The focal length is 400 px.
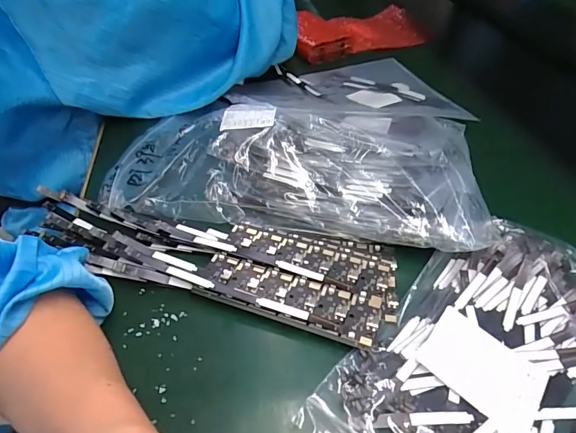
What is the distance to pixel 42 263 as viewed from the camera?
230 millimetres

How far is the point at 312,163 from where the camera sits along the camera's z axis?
35.5cm

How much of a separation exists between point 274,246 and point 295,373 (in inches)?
4.19

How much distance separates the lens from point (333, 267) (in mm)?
310

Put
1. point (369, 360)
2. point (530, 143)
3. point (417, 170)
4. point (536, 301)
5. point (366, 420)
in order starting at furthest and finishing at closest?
point (530, 143) → point (417, 170) → point (536, 301) → point (369, 360) → point (366, 420)

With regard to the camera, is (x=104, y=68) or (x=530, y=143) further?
(x=530, y=143)

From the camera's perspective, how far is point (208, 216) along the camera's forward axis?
35.0cm

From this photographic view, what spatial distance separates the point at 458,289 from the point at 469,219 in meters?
0.059

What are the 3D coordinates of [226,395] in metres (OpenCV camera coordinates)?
(-0.038, 0.109, 0.244)

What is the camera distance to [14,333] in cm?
21.2

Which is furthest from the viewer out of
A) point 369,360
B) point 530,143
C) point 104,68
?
point 530,143

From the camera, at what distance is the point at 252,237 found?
1.096 ft

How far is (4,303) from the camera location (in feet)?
0.674

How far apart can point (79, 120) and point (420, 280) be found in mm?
444

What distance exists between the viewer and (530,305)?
28.8 cm

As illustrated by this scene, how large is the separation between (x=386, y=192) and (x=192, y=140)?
0.586ft

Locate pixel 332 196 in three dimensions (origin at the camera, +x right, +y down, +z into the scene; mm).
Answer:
(39, -17, 343)

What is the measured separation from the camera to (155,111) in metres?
0.476

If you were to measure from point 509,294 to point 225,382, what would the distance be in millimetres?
211

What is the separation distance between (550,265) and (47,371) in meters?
0.336

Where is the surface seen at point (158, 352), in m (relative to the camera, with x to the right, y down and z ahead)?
(-0.086, 0.090, 0.266)

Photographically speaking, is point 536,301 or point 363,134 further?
point 363,134

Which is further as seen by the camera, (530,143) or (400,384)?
(530,143)
